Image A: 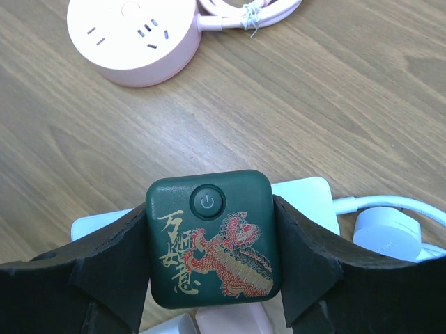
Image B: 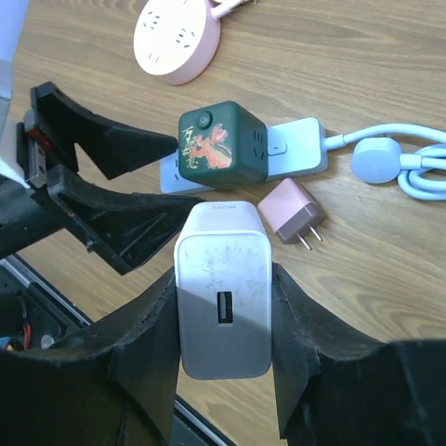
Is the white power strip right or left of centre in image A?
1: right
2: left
1
